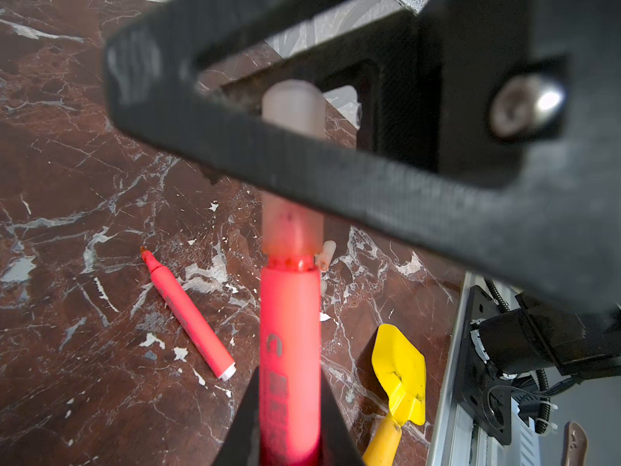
line length the surface at (255, 265) to the pink-red pen at (290, 343): 21.6 cm.
line length the surface at (509, 430) to the surface at (122, 152): 50.4 cm.
line length the surface at (31, 369) to the surface at (476, 423): 40.5 cm.
line length the surface at (126, 353) to the surface at (238, 386): 8.4 cm.
the pink-red pen at (290, 343) distance to camera: 5.7 cm.
viewer distance to the surface at (476, 423): 30.5 cm.
distance camera to the surface at (126, 353): 17.6 cm.
z offset the surface at (509, 430) from the surface at (31, 369): 15.9 cm.
